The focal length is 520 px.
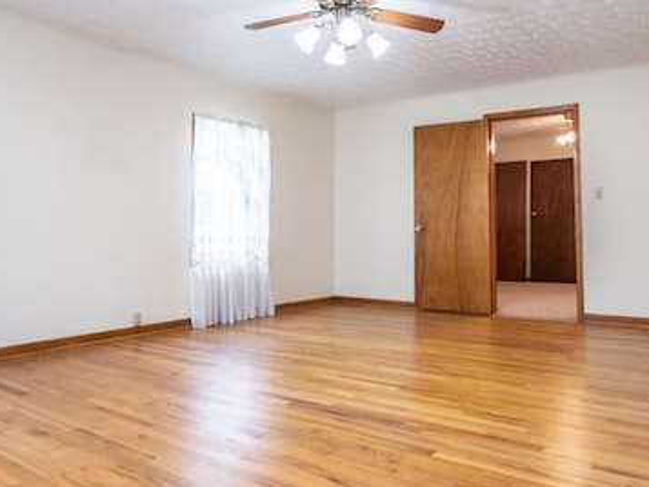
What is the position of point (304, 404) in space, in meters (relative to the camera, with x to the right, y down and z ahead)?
(-0.09, 0.85, 2.93)

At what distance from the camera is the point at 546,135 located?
8.94 m

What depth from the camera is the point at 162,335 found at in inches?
199

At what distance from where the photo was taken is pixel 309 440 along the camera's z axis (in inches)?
95.6

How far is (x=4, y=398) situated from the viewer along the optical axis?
3192 millimetres

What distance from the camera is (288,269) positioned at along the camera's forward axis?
6.52 meters

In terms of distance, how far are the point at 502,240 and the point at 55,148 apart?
7.51m

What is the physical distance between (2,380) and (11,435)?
110cm

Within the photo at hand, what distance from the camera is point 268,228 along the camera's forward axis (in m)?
6.01

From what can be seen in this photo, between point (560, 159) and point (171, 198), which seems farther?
point (560, 159)

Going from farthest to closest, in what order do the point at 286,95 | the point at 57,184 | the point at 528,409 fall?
the point at 286,95, the point at 57,184, the point at 528,409

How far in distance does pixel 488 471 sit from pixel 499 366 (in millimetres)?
1642

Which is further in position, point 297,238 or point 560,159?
point 560,159

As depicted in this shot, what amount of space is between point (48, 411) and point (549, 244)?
8100 millimetres

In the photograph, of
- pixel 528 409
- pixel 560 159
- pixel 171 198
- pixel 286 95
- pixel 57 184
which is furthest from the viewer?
pixel 560 159

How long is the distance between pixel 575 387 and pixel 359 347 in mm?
1723

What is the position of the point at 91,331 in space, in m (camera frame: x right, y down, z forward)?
(-1.93, 0.72, 4.69)

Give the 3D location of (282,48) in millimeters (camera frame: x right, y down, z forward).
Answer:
(-362, -1760, 4601)

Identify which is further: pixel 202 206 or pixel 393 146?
pixel 393 146

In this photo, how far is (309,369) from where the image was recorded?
12.0ft

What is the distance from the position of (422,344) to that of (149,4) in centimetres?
335

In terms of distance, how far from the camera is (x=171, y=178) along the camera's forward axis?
17.1 ft

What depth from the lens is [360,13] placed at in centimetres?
328
